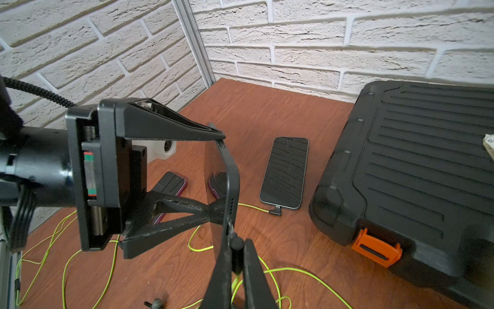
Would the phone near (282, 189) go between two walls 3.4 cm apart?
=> No.
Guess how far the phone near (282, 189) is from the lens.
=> 29.8 cm.
